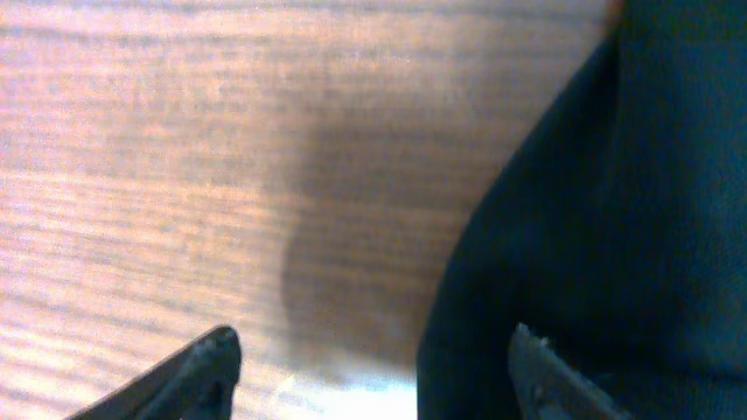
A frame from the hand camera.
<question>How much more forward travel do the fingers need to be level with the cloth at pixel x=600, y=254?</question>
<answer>About 10 mm.</answer>
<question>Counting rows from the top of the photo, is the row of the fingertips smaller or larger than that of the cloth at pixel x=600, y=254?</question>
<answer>Larger.</answer>
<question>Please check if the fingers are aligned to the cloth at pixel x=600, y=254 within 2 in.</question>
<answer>Nope.</answer>
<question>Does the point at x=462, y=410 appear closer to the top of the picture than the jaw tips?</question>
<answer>Nope.</answer>
